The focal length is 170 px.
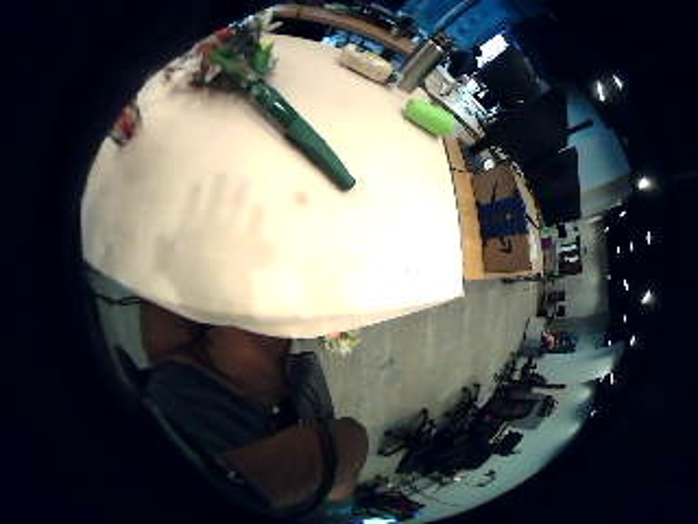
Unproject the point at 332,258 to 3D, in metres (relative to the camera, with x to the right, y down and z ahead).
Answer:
(-0.029, 0.029, 0.247)

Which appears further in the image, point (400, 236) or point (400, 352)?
point (400, 352)

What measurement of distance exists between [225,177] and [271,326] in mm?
218

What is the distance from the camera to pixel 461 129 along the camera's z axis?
63.4 cm

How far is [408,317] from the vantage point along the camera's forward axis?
3.630ft

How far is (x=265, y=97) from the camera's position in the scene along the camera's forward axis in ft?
0.64

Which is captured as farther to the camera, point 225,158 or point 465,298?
point 465,298

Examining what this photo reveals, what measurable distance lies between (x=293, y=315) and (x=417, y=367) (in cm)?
147.5

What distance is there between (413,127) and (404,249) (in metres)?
0.34

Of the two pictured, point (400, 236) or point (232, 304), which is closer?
point (232, 304)

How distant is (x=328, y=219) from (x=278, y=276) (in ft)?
0.36

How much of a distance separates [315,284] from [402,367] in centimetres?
133.1

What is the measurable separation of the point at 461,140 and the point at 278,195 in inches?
30.69

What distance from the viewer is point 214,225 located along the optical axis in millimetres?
181

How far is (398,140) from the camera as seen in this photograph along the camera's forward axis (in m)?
0.35

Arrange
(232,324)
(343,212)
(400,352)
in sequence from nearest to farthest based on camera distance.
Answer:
(232,324)
(343,212)
(400,352)

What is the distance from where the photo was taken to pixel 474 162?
22.50 inches

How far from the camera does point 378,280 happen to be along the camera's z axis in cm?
27.4

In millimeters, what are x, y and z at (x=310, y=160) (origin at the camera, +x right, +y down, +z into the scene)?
(-67, -126, 250)

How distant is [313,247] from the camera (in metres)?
0.24

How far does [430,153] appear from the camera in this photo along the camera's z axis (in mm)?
401

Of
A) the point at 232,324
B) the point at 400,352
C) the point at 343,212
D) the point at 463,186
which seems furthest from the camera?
the point at 400,352

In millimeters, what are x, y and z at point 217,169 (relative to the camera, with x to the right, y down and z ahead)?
(-192, -99, 186)
